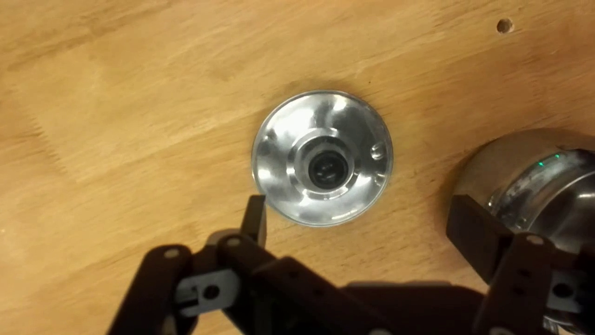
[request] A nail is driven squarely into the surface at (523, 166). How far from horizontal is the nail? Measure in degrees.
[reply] 3
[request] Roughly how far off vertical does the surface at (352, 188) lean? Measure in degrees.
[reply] 74
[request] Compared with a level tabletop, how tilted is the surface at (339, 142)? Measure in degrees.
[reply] 20
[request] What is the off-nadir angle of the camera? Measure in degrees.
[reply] 17
